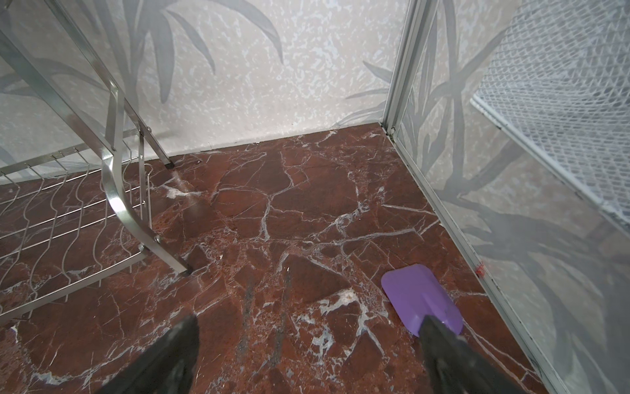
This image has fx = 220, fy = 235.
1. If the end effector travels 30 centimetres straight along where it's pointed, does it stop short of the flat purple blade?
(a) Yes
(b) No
b
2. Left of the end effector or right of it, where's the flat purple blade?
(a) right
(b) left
a
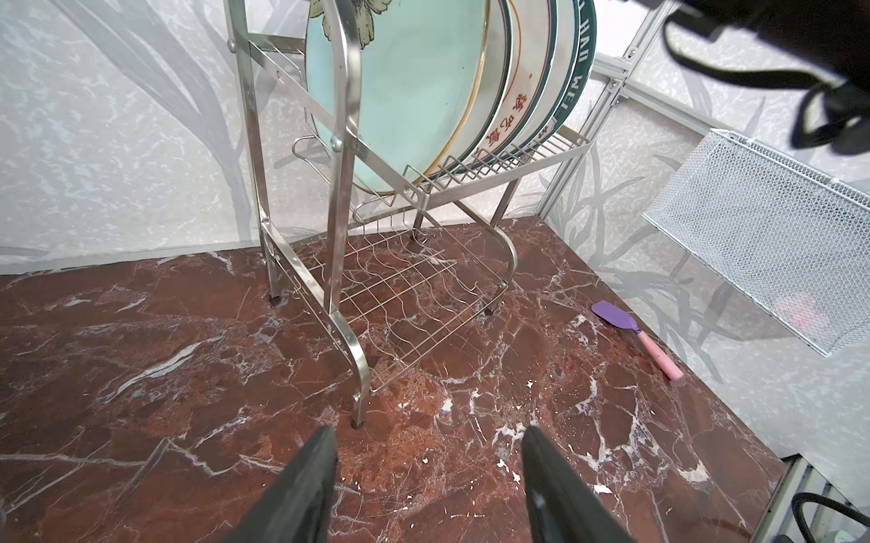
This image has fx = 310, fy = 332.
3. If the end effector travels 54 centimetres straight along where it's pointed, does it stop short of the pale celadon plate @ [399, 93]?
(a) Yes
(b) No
b
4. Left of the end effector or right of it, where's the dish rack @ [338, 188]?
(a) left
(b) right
a
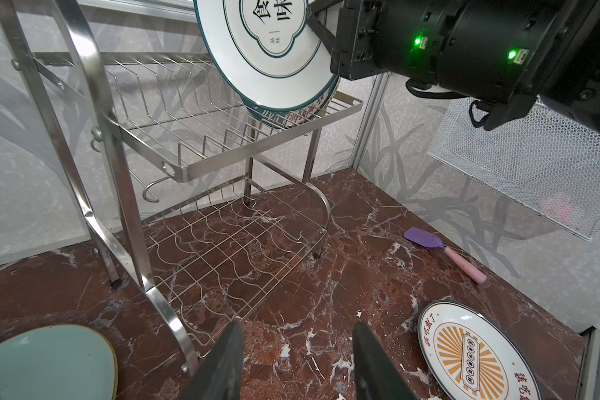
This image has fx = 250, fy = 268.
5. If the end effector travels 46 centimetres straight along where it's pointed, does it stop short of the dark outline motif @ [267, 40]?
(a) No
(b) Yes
a
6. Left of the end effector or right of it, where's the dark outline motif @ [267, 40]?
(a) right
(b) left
b
